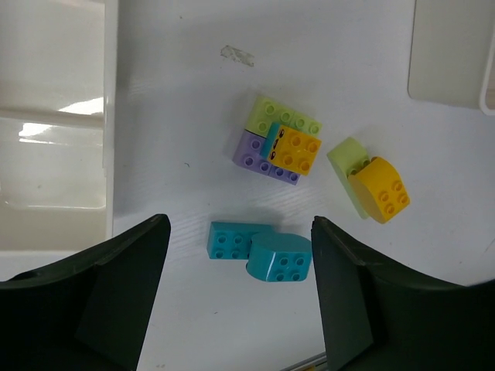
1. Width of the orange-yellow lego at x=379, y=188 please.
1.8 inches
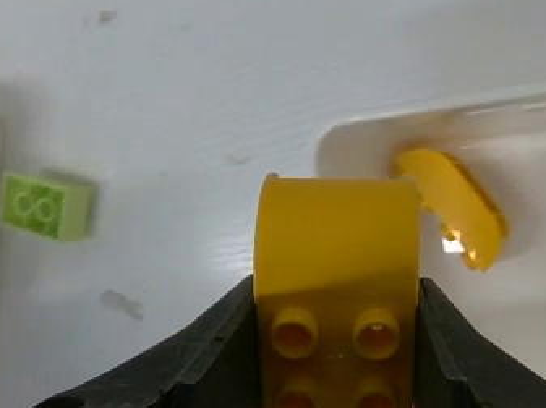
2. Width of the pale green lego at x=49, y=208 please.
1.3 inches
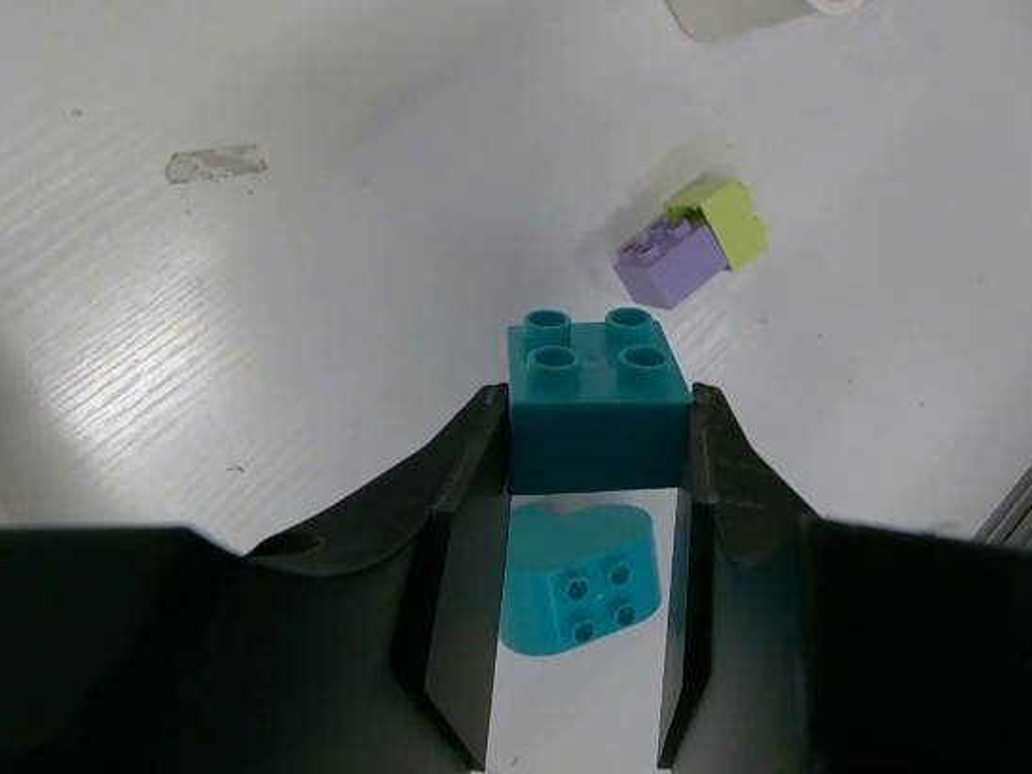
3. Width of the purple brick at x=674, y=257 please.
1.6 inches
